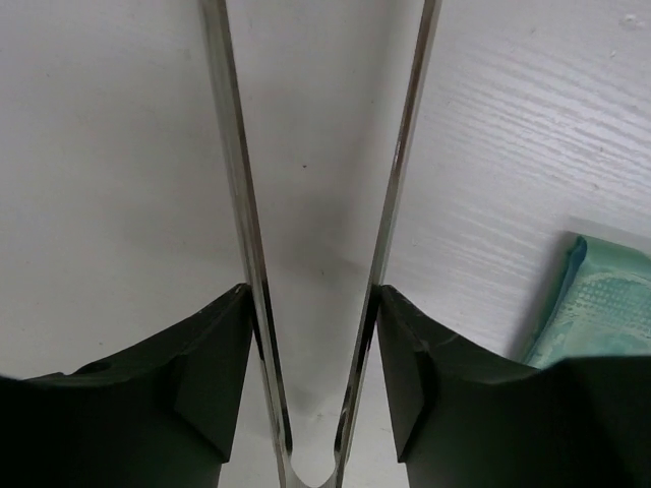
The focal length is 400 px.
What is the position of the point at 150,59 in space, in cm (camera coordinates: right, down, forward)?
(-6.9, -7.4, 15.3)

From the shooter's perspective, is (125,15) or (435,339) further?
(125,15)

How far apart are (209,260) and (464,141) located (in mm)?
115

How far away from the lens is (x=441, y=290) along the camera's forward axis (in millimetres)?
163

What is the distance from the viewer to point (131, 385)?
0.061 meters

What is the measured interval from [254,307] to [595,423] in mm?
131

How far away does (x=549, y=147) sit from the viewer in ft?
0.472

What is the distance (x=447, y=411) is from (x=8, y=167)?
8.06 inches

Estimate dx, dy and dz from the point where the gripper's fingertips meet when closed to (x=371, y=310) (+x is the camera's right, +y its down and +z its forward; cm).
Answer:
(2.3, 0.8, 1.0)

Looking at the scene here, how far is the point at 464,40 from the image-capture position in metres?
0.138

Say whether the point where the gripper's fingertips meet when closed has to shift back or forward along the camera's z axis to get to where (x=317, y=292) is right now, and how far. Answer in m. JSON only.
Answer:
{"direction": "forward", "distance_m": 0.021}

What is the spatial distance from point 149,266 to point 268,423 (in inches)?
3.67

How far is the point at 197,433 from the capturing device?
8.9 cm

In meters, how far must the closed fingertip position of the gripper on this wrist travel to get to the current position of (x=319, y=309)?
0.025

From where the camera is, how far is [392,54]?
0.142 metres

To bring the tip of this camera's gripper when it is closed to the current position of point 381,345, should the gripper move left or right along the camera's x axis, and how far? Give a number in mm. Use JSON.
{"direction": "right", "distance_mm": 24}

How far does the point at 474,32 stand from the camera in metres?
0.137

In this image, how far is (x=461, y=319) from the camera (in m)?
0.165

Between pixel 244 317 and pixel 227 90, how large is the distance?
0.087m

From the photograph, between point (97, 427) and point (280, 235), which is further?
point (280, 235)

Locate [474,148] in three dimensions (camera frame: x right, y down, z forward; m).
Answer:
(0.054, -0.037, 0.147)

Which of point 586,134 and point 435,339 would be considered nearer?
point 435,339

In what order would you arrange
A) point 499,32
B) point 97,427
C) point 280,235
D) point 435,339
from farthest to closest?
point 280,235, point 499,32, point 435,339, point 97,427

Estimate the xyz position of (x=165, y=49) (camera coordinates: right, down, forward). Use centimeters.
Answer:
(-6.3, -7.7, 15.2)

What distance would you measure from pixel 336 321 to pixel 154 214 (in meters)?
0.091

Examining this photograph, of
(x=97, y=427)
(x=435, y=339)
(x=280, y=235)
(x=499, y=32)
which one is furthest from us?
(x=280, y=235)

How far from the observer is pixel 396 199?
0.510 feet
